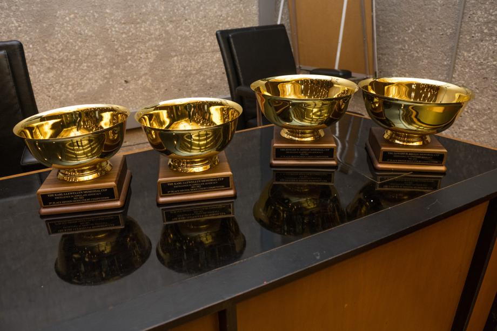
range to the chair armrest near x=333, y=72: 218.4 centimetres
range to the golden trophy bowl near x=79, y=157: 102.1 centimetres
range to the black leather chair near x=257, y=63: 222.7 centimetres
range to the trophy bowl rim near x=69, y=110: 119.3 centimetres
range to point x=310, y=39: 288.0 centimetres
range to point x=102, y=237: 99.4 centimetres
